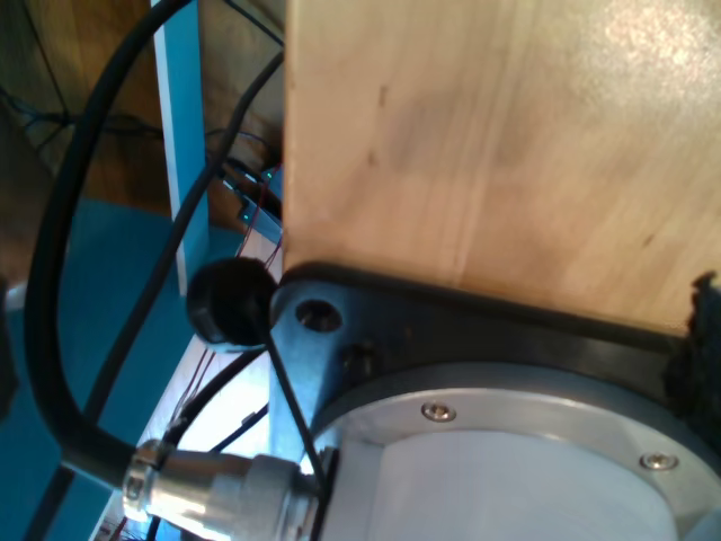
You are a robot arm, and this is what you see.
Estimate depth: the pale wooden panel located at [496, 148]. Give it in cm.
13.9 cm

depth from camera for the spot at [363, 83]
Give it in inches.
5.3 in

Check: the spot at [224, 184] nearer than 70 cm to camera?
No

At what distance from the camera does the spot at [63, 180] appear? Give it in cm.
27.3 cm

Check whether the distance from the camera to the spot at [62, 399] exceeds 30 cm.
No

